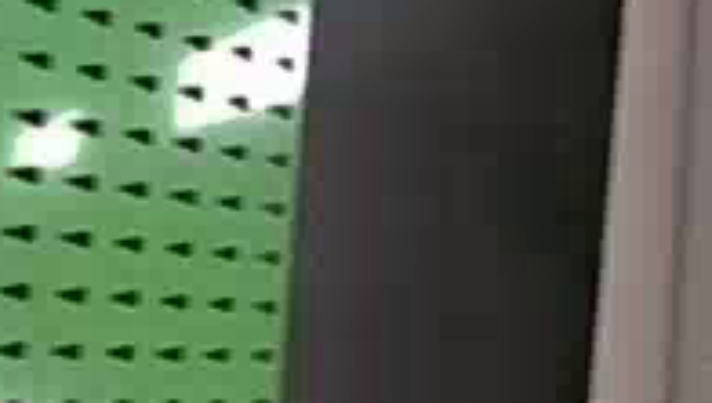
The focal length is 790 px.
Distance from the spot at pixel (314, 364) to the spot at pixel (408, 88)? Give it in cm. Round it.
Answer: 36cm.
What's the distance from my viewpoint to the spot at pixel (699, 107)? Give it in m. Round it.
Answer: 1.42m.
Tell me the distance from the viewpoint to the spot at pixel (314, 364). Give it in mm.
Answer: 903mm.
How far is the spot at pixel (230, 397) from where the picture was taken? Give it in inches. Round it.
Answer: 30in.
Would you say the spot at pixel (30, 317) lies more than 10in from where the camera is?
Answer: Yes.
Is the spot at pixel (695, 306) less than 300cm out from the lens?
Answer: Yes.
